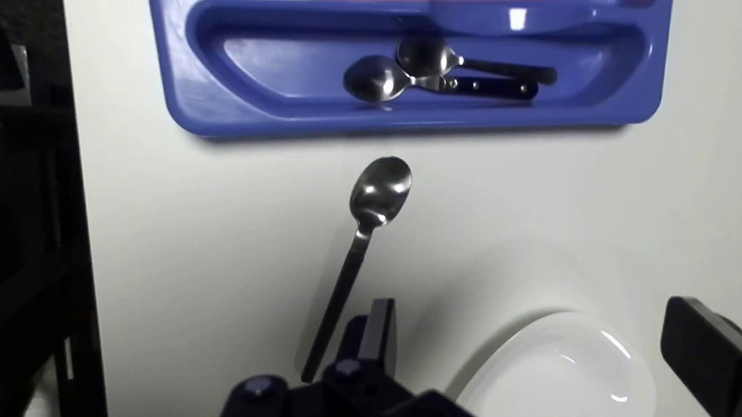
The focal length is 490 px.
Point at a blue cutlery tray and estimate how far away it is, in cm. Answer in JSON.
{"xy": [267, 123], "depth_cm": 29.6}
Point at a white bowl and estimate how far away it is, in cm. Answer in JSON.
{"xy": [562, 380], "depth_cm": 48.9}
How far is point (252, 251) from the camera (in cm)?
35.8
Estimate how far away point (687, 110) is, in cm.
45.5
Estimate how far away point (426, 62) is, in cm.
35.2
